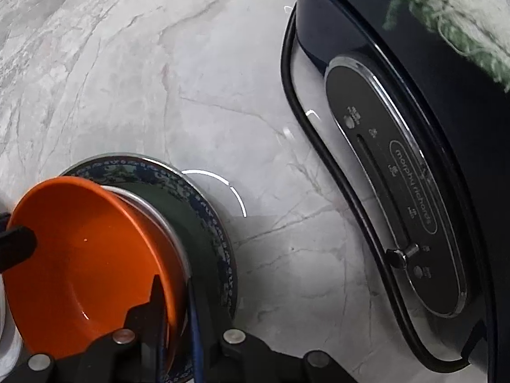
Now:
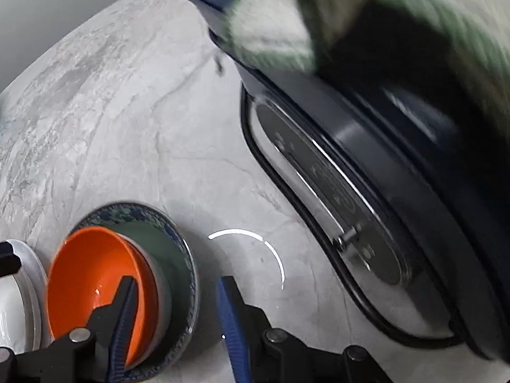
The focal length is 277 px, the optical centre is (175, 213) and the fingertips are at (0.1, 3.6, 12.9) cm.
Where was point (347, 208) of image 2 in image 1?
[423, 226]
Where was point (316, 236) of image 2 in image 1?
[368, 239]
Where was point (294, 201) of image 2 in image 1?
[348, 191]
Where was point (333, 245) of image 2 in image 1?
[385, 255]
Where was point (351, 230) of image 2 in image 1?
[413, 246]
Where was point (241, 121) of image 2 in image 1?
[282, 71]
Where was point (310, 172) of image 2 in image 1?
[386, 169]
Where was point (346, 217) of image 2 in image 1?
[412, 232]
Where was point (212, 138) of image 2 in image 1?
[240, 84]
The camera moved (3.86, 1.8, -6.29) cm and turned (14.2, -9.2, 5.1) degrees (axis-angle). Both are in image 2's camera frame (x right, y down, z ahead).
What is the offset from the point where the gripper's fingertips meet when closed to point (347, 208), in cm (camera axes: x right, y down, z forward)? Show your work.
Match in image 1: (423, 226)
Lens distortion: too large to triangulate
Estimated depth: about 13.4 cm
Right of the camera: about 9.7 cm
Down from the camera: about -0.3 cm
Offset = (right, down, depth) - fingertips = (9.7, -0.3, 13.4) - (0.1, 3.6, 12.9) = (9.6, -3.9, 0.5) cm
Between the fingers? no
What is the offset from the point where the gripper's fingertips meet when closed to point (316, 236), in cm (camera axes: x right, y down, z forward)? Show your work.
Match in image 1: (368, 239)
Lens distortion: too large to triangulate
Estimated depth: about 16.8 cm
Right of the camera: about 9.5 cm
Down from the camera: about 1.5 cm
Offset = (right, down, depth) - fingertips = (9.5, 1.5, 16.8) - (0.1, 3.6, 12.9) = (9.4, -2.1, 3.9) cm
Between the fingers? no
